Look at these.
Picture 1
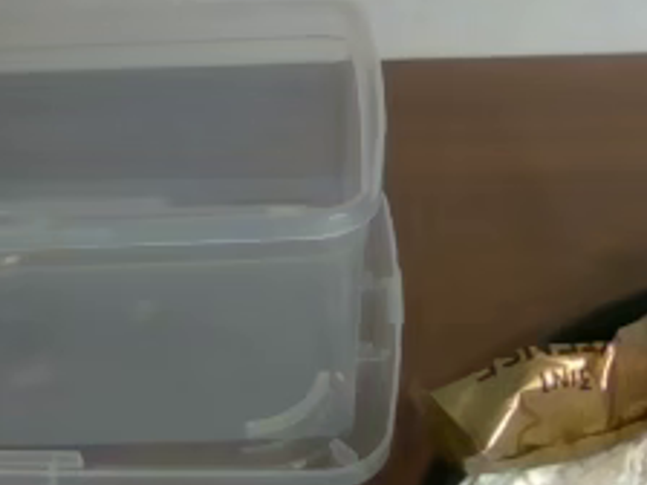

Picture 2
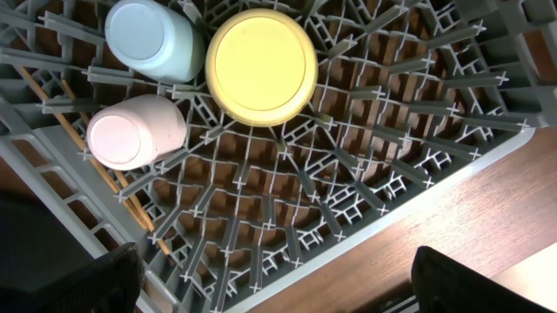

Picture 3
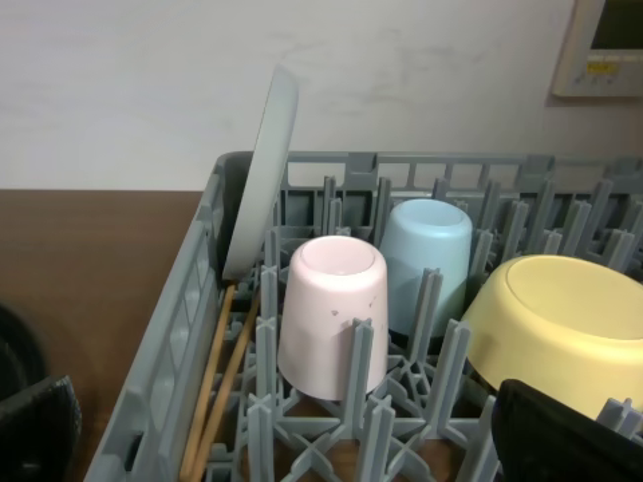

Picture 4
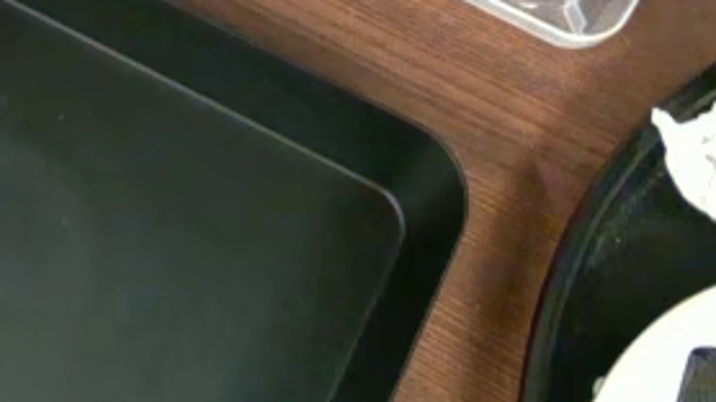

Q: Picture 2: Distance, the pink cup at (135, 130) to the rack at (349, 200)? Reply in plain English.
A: roughly 10.4 in
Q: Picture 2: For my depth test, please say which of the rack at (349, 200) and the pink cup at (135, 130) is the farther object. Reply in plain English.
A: The rack is deeper.
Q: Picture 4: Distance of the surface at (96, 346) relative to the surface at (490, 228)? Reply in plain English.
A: Around 5.5 in.
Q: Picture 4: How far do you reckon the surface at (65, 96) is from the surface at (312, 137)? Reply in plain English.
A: They're about 3.4 in apart.
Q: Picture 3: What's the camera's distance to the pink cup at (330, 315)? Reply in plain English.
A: About 9.7 in.
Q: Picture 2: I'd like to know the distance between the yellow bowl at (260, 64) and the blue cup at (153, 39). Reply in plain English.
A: Looks like 3.6 in.
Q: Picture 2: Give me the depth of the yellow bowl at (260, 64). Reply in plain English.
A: About 10.0 in.
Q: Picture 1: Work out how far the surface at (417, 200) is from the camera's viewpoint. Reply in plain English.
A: I'd estimate 18.5 in.
